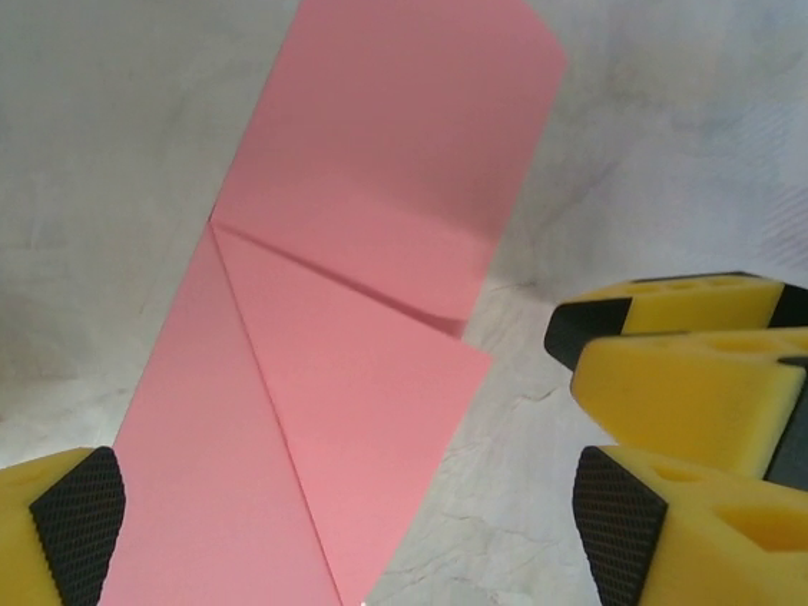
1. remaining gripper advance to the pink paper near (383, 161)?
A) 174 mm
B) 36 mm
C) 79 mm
C)
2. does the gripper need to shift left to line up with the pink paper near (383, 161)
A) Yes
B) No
B)
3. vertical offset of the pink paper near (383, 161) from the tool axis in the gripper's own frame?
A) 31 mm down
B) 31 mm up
B)
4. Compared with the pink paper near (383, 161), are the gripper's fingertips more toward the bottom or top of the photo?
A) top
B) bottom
B)
